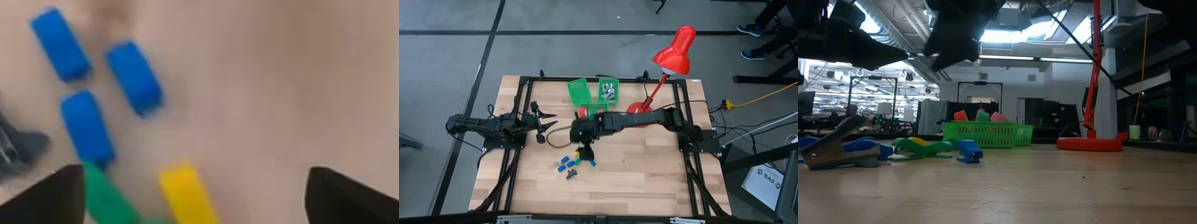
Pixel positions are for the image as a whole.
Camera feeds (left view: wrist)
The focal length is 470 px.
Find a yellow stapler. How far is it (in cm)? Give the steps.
Position in the image: (191, 206)
Edges: (173, 212), (208, 196)
Size in pixels = √((208 - 173)² + (212 - 196)²) = 38 px
Physical size ≈ 1.8 cm
Distance = focal length · physical size / size in pixels = 470 · 1.8 / 38 = 22.3 cm
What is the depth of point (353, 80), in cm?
24.8
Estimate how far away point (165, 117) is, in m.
0.252
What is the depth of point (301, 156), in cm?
24.1
